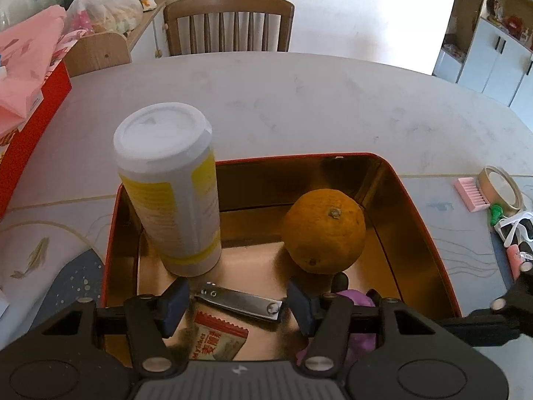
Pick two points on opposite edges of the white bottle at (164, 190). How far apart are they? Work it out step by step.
Actual size ≈ 4.1 cm
Edges: (128, 194), (216, 186)
Size in pixels = √((216 - 128)² + (194 - 186)²) = 88 px
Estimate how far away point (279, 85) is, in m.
0.346
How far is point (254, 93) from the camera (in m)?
0.332
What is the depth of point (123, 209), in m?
0.159
